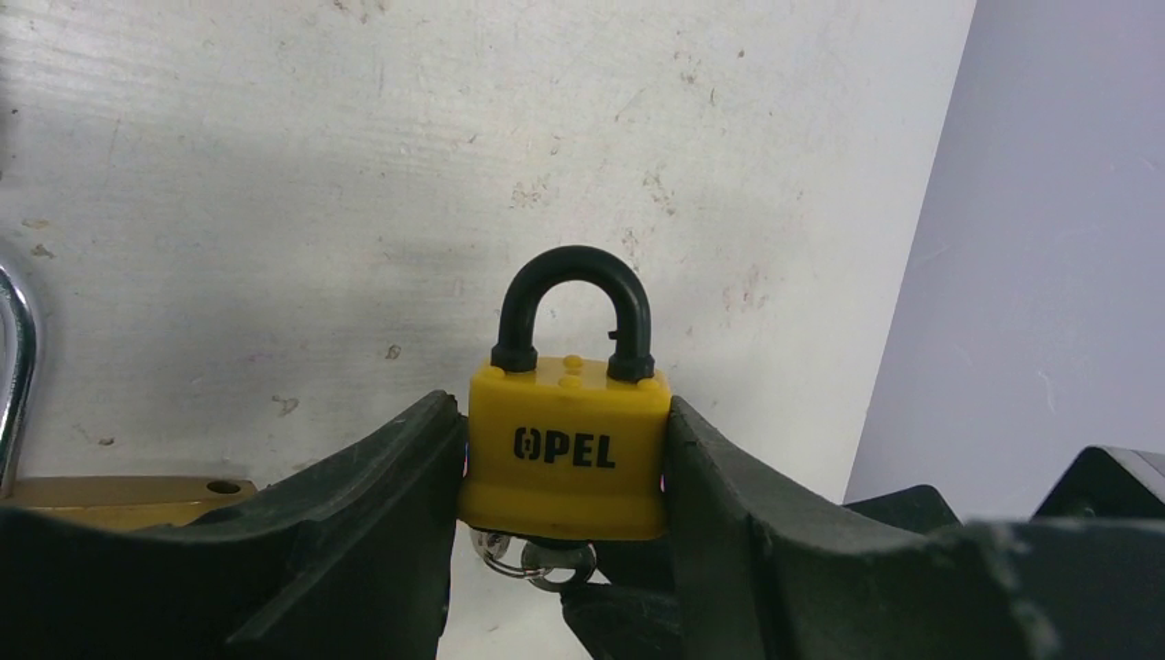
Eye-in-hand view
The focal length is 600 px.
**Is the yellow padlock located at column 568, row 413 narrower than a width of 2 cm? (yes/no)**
No

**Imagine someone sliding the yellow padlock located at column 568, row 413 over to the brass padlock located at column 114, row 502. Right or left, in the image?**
left

